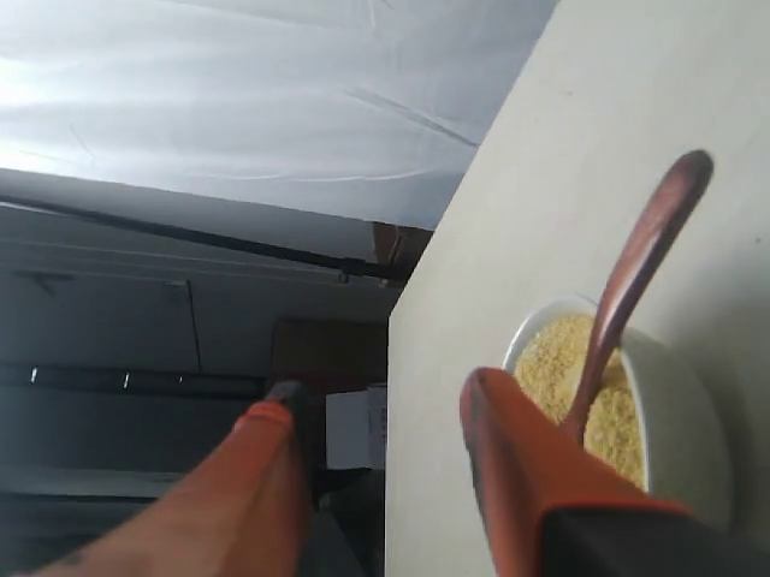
As the picture shows it, must the grain located at x=549, y=366 be moved right or left so that it lines up with the unmoving gripper?
[A] right
[B] left
[B]
Pick left or right: where is the gripper relative to the bowl located at x=688, y=471 in the picture?
[A] left
[B] right
[A]
Against the grain located at x=549, y=366, is the spoon located at x=669, y=207 farther from or nearer to the camera? Pick farther or closer.
[A] farther
[B] closer
[B]
Relative to the spoon located at x=669, y=207, is the gripper positioned on the left or the right in this image?
[A] right
[B] left
[B]
